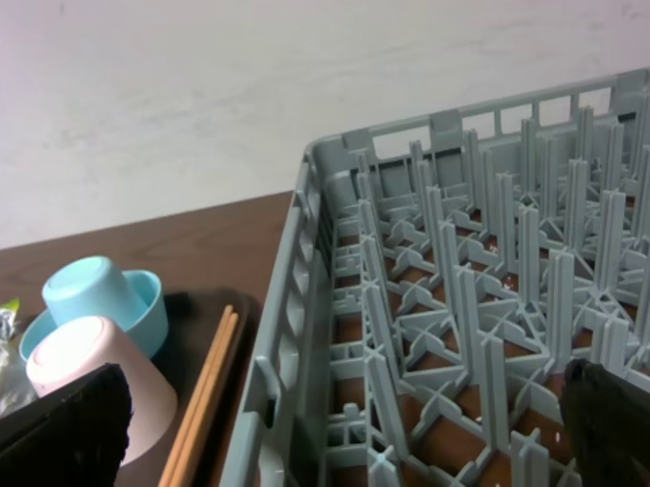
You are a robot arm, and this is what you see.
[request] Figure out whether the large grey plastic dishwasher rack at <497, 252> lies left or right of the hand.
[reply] Right
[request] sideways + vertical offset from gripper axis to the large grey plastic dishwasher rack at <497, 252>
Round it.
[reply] Right 14 cm, down 9 cm
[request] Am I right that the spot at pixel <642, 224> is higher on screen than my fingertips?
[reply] Yes
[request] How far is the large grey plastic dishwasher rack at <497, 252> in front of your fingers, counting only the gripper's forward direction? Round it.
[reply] 27 cm
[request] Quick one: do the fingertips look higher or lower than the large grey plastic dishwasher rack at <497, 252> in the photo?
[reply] Lower
